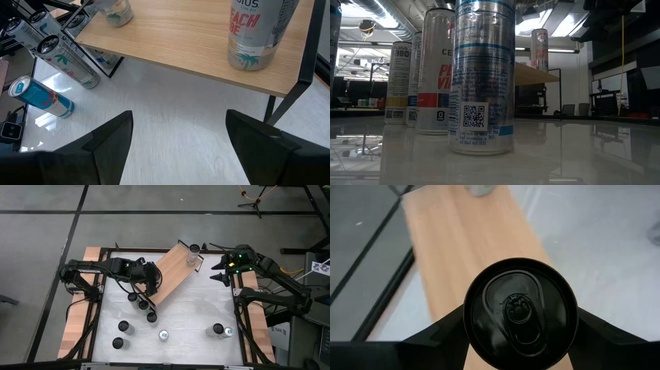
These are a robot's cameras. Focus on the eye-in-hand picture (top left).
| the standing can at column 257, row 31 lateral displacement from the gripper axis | 8.1 cm to the right. |
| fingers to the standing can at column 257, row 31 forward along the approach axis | 7.8 cm. |
